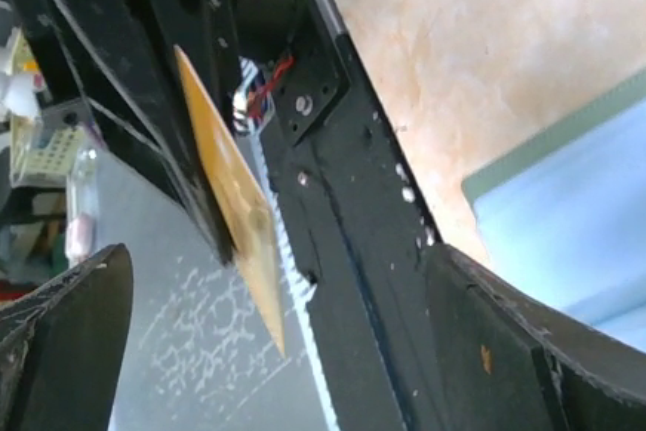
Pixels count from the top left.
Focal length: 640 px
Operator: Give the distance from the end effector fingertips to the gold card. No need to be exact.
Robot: 1 inch
